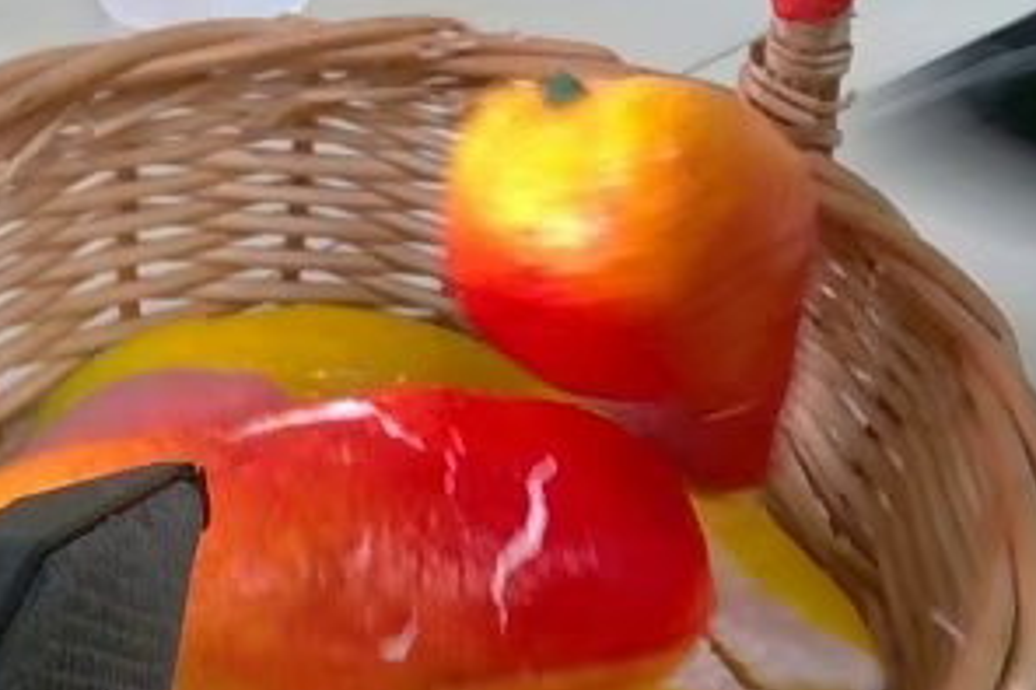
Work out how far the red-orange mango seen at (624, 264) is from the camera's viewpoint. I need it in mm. 181
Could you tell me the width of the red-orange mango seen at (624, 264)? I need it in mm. 51
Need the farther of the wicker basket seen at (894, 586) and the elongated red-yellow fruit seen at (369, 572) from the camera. wicker basket
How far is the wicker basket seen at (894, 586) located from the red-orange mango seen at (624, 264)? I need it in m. 0.076
